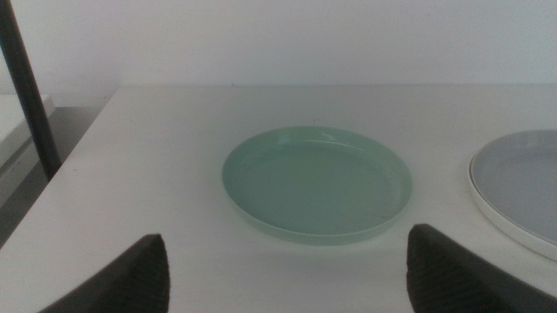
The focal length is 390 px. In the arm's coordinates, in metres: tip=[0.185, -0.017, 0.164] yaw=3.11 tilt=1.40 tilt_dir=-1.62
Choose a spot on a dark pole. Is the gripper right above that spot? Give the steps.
Dark pole: pixel (16, 57)
Going straight down, the gripper lands: below the picture
Gap right in the picture ≈ -0.240 m
Gap up in the picture ≈ 0.270 m
Picture right, in the arm's axes = (cos(yaw), sin(yaw)) = (cos(3.11), sin(3.11)) = (-1.000, 0.032)
Picture up, in the arm's axes = (-sin(yaw), cos(yaw)) = (-0.032, -1.000)
Move = gap right × picture right + gap up × picture up = -0.240 × (-1.000, 0.032) + 0.270 × (-0.032, -1.000) = (0.231, -0.278) m
New position = tip + move = (0.185, -0.017) + (0.231, -0.278) = (0.416, -0.295) m
Distance to move = √(0.231² + (-0.278)²) = 0.361 m
Lined up (within 0.02 m)? 0.361 ≥ 0.02, so no
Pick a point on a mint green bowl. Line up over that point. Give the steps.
Mint green bowl: pixel (318, 183)
Going straight down, the gripper lands: below the picture
Gap right in the picture ≈ 0.046 m
Gap up in the picture ≈ 0.249 m
Picture right, in the arm's axes = (cos(yaw), sin(yaw)) = (cos(3.11), sin(3.11)) = (-1.000, 0.032)
Picture up, in the arm's axes = (-sin(yaw), cos(yaw)) = (-0.032, -1.000)
Move = gap right × picture right + gap up × picture up = 0.046 × (-1.000, 0.032) + 0.249 × (-0.032, -1.000) = (-0.054, -0.248) m
New position = tip + move = (0.185, -0.017) + (-0.054, -0.248) = (0.131, -0.265) m
Distance to move = √((-0.054)² + (-0.248)²) = 0.254 m
Lined up already (within 0.02 m)? 0.254 ≥ 0.02, so no
